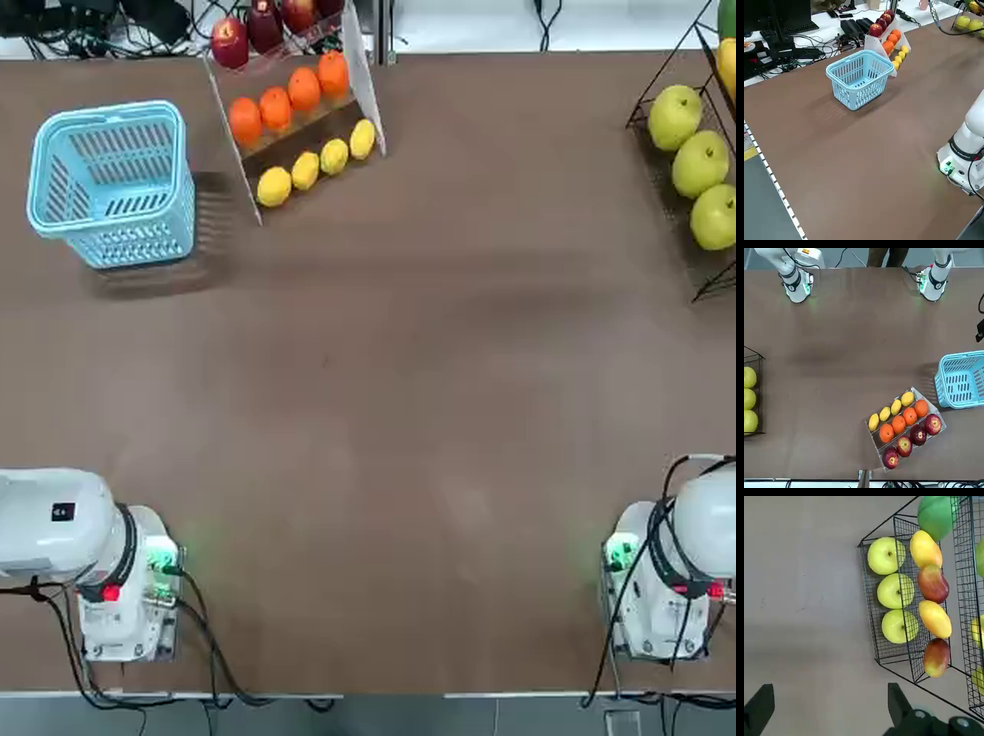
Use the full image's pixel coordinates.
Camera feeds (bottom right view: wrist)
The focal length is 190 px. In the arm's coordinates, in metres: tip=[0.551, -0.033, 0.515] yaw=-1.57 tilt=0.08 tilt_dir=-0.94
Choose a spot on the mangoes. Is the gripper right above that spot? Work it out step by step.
Mangoes: pixel (935, 618)
Where the gripper would land: (831, 622)
Gap right in the image ≈ 0.249 m
Gap up in the image ≈ 0.027 m
Image right, in the arm's axes = (cos(yaw), sin(yaw)) = (cos(-1.57), sin(-1.57)) = (0.001, -1.000)
Image up, in the arm's axes = (-sin(yaw), cos(yaw)) = (1.000, 0.001)
Move = gap right · image right + gap up · image up = 0.249 · (0.001, -1.000) + 0.027 · (1.000, 0.001) = (0.027, -0.249) m
Goal = tip + move = (0.551, -0.033) + (0.027, -0.249) = (0.578, -0.282) m
Length of the move = √(0.027² + (-0.249)²) = 0.250 m
Lined up (within 0.02 m)? 0.250 ≥ 0.02, so no
